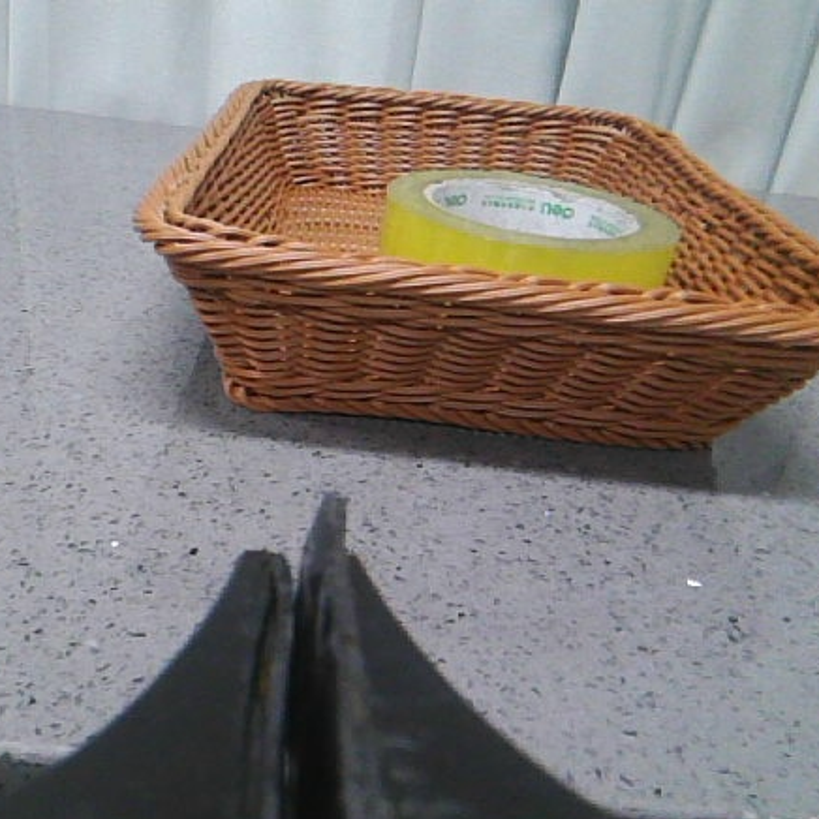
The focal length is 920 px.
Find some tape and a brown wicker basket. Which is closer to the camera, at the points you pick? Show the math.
Tape: at (504, 239), depth ≈ 31.1 cm
Brown wicker basket: at (262, 216), depth ≈ 45.4 cm
Compare the depths: 31.1 < 45.4
Closer to the camera: tape
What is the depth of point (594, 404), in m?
0.306
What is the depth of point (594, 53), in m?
0.706
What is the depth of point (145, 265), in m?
0.444
